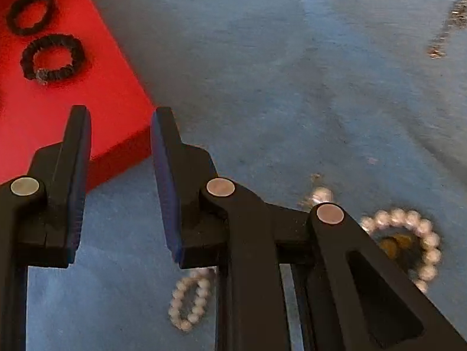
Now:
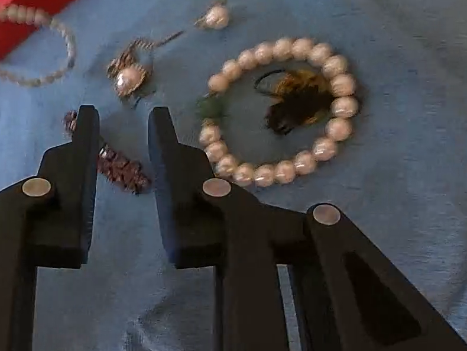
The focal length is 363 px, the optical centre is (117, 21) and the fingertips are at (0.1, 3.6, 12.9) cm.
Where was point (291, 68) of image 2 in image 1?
[391, 234]
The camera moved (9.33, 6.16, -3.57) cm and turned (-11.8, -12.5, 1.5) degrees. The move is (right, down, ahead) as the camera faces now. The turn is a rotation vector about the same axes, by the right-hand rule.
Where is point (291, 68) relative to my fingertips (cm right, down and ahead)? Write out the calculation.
Match in image 1: (391, 234)
Lens distortion: too large to triangulate
Estimated depth ≈ 14.5 cm
Right of the camera ≈ 7.6 cm
Down from the camera ≈ 2.0 cm
Offset = (right, down, depth) − fingertips = (7.6, 2.0, 14.5) − (0.1, 3.6, 12.9) = (7.5, -1.6, 1.6) cm
Between the fingers? no
